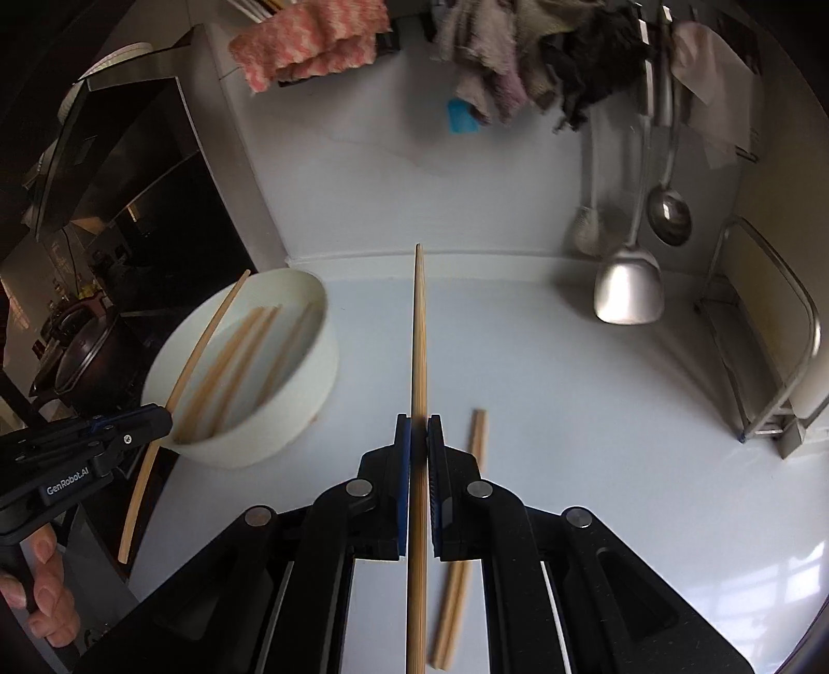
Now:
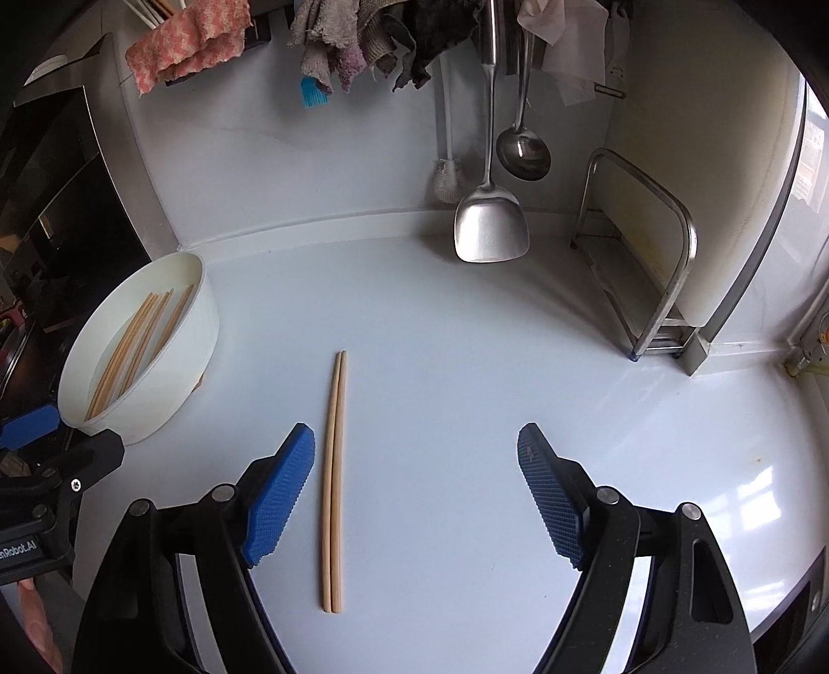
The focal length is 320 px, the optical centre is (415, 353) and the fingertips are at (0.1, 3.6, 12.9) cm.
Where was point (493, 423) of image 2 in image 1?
[615, 495]
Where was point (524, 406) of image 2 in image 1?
[644, 480]
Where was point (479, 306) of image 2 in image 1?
[614, 372]
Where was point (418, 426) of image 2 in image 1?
[550, 495]
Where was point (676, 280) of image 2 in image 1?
[796, 376]
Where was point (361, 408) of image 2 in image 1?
[498, 473]
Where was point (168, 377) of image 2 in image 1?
[289, 405]
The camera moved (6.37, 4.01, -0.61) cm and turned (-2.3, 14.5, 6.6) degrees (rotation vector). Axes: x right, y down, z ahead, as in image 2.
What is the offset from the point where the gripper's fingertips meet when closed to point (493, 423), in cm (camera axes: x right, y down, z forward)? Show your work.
Match in image 1: (615, 495)
Lens distortion: too large to triangulate
Depth by eye: about 25.7 cm
Right of the camera: about 6.5 cm
Down from the camera: about 5.9 cm
Offset = (right, down, depth) - fingertips = (6.5, 5.9, 25.7) - (0.1, 3.6, 12.9) = (6.4, 2.3, 12.8) cm
Between the fingers? no
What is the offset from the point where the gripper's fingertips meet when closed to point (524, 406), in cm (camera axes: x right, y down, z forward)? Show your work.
Match in image 1: (644, 480)
Lens distortion: too large to triangulate
Depth by eye: about 26.4 cm
Right of the camera: about 9.5 cm
Down from the camera: about 4.6 cm
Offset = (right, down, depth) - fingertips = (9.5, 4.6, 26.4) - (0.1, 3.6, 12.9) = (9.4, 1.0, 13.5) cm
Between the fingers? no
